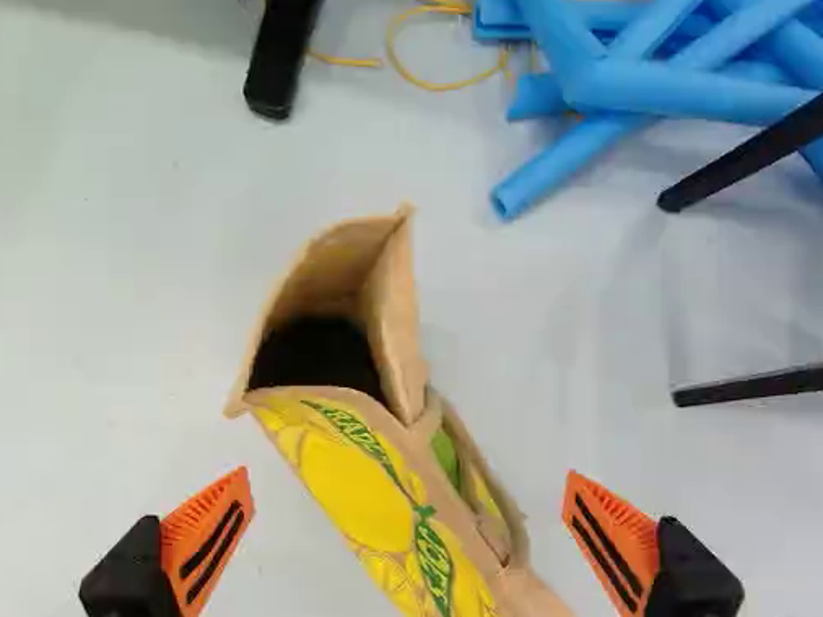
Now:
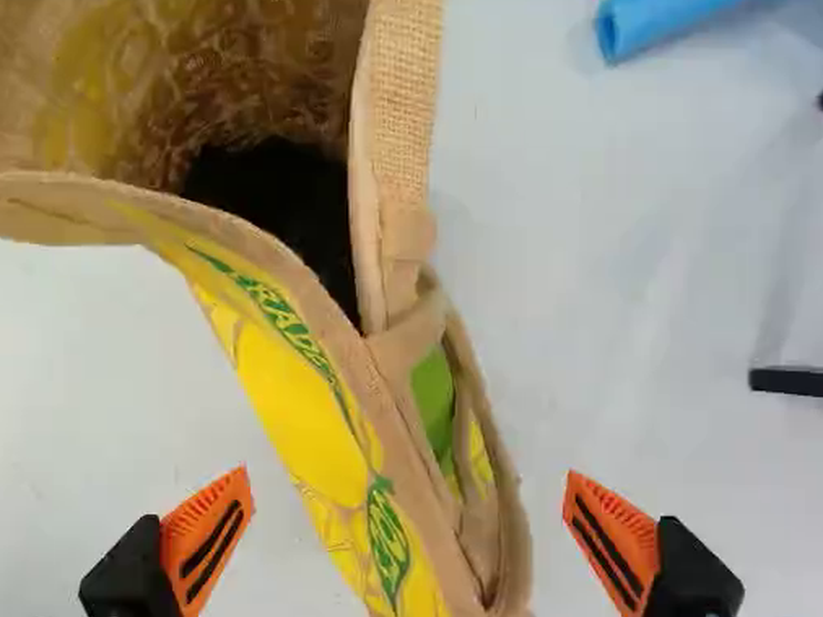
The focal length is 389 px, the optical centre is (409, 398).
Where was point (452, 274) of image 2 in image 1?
[436, 373]
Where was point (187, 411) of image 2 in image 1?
[262, 512]
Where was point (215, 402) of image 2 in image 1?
[281, 501]
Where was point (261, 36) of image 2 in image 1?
[315, 286]
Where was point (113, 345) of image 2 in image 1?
[203, 473]
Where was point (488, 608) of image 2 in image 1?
[506, 567]
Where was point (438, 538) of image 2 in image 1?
[466, 532]
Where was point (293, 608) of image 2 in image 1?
out of view
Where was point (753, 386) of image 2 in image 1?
[678, 404]
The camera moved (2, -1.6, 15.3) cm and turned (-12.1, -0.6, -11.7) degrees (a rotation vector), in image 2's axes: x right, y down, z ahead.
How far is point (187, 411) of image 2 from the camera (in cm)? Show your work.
Match in image 1: (262, 512)
Lens distortion: small
Without the rotation = (262, 512) rotated by (12.1, 0.6, 11.7) degrees = (260, 397)
Disparity in x = 260 − 187 = 73 px
Pixels from centre = 260 − 409 = -149 px
Depth = (focal length × move right − pixels from centre × move ahead) / disparity = (389 × 2 − (-149) × 15.3) / 73 = (778 − (-2279.7)) / 73 = 3057.7 / 73 = 41.9 cm
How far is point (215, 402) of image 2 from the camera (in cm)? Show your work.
Match in image 1: (281, 501)
Lens distortion: small
Without the rotation = (281, 501) rotated by (12.1, 0.6, 11.7) degrees = (279, 390)
Disparity in x = 279 − 215 = 64 px
Pixels from centre = 279 − 409 = -130 px
Depth = (focal length × move right − pixels from centre × move ahead) / disparity = (389 × 2 − (-130) × 15.3) / 64 = (778 − (-1989)) / 64 = 2767 / 64 = 43.2 cm
